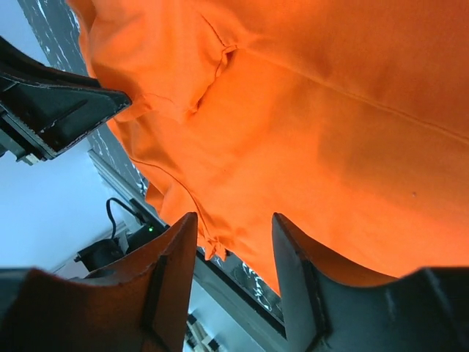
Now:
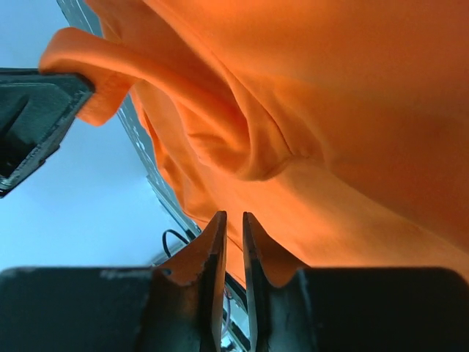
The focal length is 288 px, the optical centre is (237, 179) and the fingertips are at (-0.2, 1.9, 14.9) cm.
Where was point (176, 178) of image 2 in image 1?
[126, 125]
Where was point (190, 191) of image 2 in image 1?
[138, 135]
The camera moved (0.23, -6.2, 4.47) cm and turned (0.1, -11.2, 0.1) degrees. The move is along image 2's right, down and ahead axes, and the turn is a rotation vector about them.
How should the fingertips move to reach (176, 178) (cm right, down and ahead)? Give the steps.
Match in image 1: (126, 125)
Lens distortion: small
Without the rotation = (126, 125) rotated by (-0.1, 11.2, -0.1) degrees = (187, 128)
Parallax in y = 128 - 178 = -50 px
Pixels from centre = 128 - 179 = -51 px
Depth = (focal length × move down - pixels from centre × move ahead) / parallax = (288 × (-6.2) - (-51) × 4.47) / (-50) = (-1785.6 - (-227.97)) / (-50) = -1557.63 / (-50) = 31.2 cm
Right of the camera = (x - centre x) × depth / focal length = (176 - 237) × 31.2 / 288 = -6.6 cm
Down from the camera = (y - centre y) × depth / focal length = (178 - 179) × 31.2 / 288 = -0.1 cm
From the fingertips = (right, down, depth) - fingertips = (-6.6, -0.1, 31.2) - (-0.2, 1.9, 14.9) = (-6.4, -2.0, 16.3) cm
Between the fingers? no
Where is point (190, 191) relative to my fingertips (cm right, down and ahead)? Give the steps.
Match in image 1: (138, 135)
Lens distortion: small
Without the rotation = (138, 135) rotated by (-0.1, 11.2, -0.1) degrees = (198, 138)
Parallax in y = 138 - 191 = -53 px
Pixels from centre = 138 - 179 = -41 px
Depth = (focal length × move down - pixels from centre × move ahead) / parallax = (288 × (-6.2) - (-41) × 4.47) / (-53) = (-1785.6 - (-183.27)) / (-53) = -1602.33 / (-53) = 30.2 cm
Right of the camera = (x - centre x) × depth / focal length = (190 - 237) × 30.2 / 288 = -4.9 cm
Down from the camera = (y - centre y) × depth / focal length = (191 - 179) × 30.2 / 288 = 1.3 cm
From the fingertips = (right, down, depth) - fingertips = (-4.9, 1.3, 30.2) - (-0.2, 1.9, 14.9) = (-4.7, -0.6, 15.3) cm
Between the fingers? no
